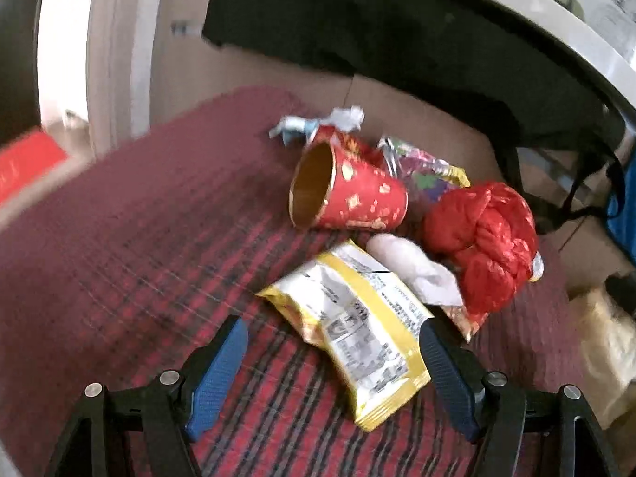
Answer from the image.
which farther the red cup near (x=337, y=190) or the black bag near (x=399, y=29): the black bag
